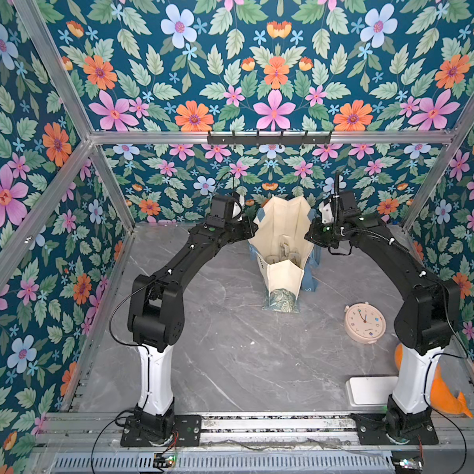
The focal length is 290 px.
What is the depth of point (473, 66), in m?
0.798
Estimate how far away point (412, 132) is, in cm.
94.8
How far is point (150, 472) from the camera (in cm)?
72.2
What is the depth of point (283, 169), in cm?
106.7
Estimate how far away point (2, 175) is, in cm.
65.3
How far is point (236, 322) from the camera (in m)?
0.958
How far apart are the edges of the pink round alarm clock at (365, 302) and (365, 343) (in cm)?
13.3
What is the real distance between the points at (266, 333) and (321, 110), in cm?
72.0
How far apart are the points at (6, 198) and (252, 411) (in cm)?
80.7
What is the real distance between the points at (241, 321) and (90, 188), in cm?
69.6
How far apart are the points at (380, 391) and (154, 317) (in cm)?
63.4
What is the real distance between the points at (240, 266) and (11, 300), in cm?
66.9
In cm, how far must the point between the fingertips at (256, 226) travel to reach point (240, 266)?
21.2
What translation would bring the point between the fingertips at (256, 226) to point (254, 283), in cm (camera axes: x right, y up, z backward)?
-0.5, -19.6, -10.5
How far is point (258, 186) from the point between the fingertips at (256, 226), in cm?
24.8
